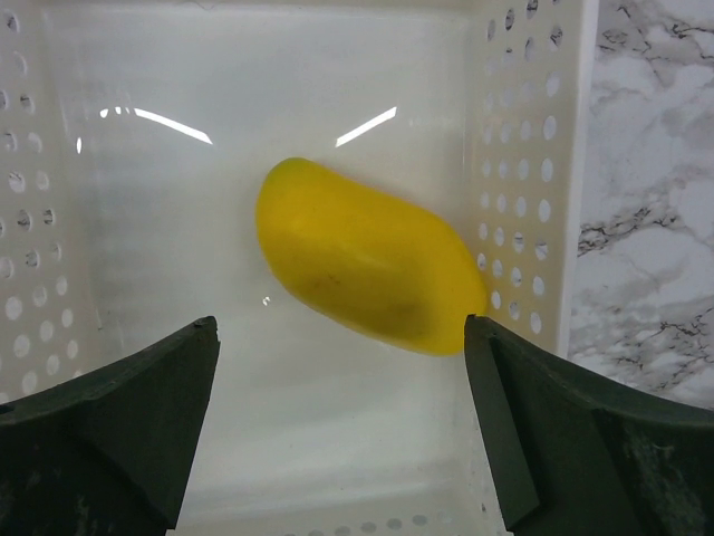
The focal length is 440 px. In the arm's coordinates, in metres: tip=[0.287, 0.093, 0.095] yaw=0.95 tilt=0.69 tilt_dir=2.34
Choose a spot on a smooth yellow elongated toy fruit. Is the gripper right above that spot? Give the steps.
Smooth yellow elongated toy fruit: pixel (363, 256)
Going straight down, the gripper lands at: (335, 304)
Gap right in the picture ~ 0.011 m
Gap up in the picture ~ 0.021 m
Picture right, in the arm's axes = (cos(yaw), sin(yaw)) = (cos(0.95), sin(0.95)) = (0.582, 0.813)
Picture up, in the arm's axes = (-sin(yaw), cos(yaw)) = (-0.813, 0.582)
Move = gap right * picture right + gap up * picture up = 0.011 * (0.582, 0.813) + 0.021 * (-0.813, 0.582) = (-0.011, 0.021) m
New position = tip + move = (0.287, 0.093) + (-0.011, 0.021) = (0.276, 0.114) m
Length of the move = sqrt((-0.011)**2 + 0.021**2) = 0.024 m
Lined up (within 0.02 m)? 0.024 >= 0.02, so no
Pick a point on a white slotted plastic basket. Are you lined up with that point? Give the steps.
White slotted plastic basket: pixel (150, 112)
Going straight down, the gripper lands at: (335, 304)
Gap right in the picture ~ -0.079 m
Gap up in the picture ~ 0.083 m
Picture right, in the arm's axes = (cos(yaw), sin(yaw)) = (cos(0.95), sin(0.95)) = (0.582, 0.813)
Picture up, in the arm's axes = (-sin(yaw), cos(yaw)) = (-0.813, 0.582)
Move = gap right * picture right + gap up * picture up = -0.079 * (0.582, 0.813) + 0.083 * (-0.813, 0.582) = (-0.113, -0.016) m
New position = tip + move = (0.287, 0.093) + (-0.113, -0.016) = (0.174, 0.077) m
Length of the move = sqrt((-0.113)**2 + (-0.016)**2) = 0.114 m
Lined up (within 0.02 m)? 0.114 >= 0.02, so no
